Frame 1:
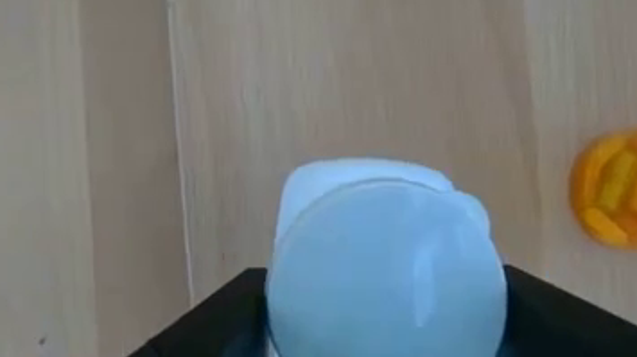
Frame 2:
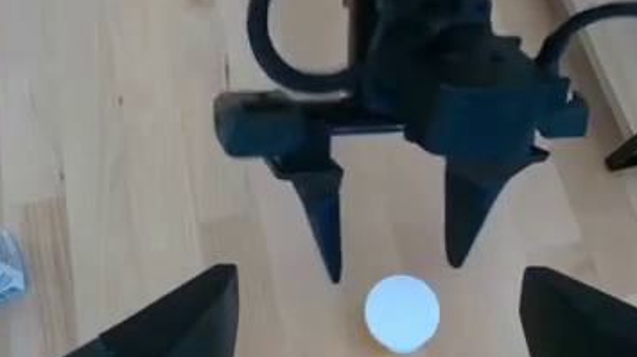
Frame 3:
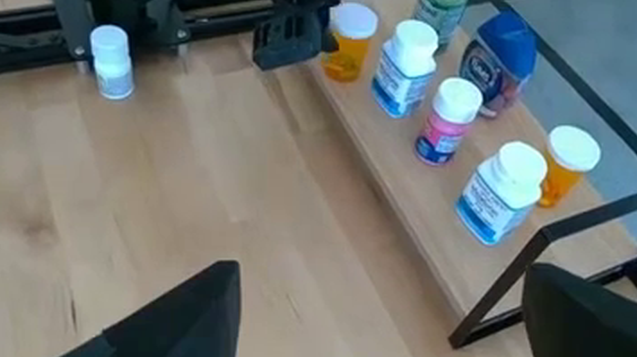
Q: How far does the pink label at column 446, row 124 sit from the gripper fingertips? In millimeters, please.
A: 415 mm from the fingertips.
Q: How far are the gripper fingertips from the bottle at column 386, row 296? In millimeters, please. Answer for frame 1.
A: Approximately 22 mm.
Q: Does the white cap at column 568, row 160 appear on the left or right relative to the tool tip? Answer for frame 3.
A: Right!
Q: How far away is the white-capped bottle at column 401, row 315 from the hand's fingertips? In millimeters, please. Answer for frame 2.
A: 257 mm, roughly.
